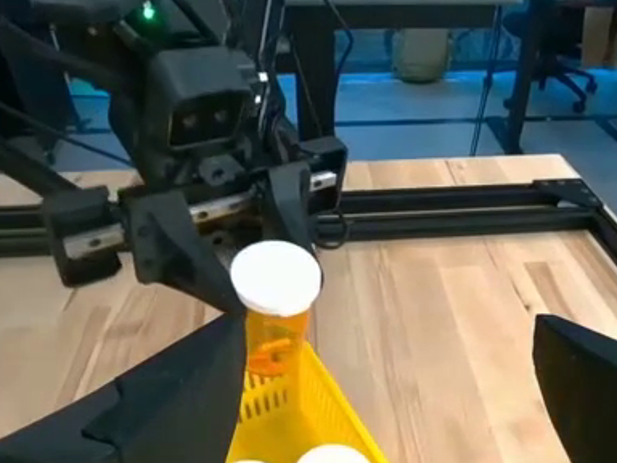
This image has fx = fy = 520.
Do we move right or left to line up with the white cap at pixel [277, 272]?
Answer: left
What horizontal-and-vertical displacement aligns the gripper with the yellow basket at pixel [298, 417]?
Answer: left by 49 mm, down by 194 mm
Tell me how much farther the gripper must advance to line up with the yellow basket at pixel [298, 417].
Answer: ~211 mm
What's the remaining forward stroke to the white cap at pixel [277, 272]?
Answer: ~148 mm
